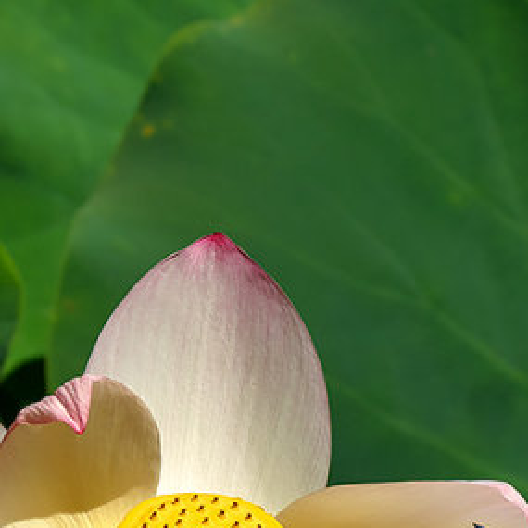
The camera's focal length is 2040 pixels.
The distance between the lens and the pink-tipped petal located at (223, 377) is 49 cm.
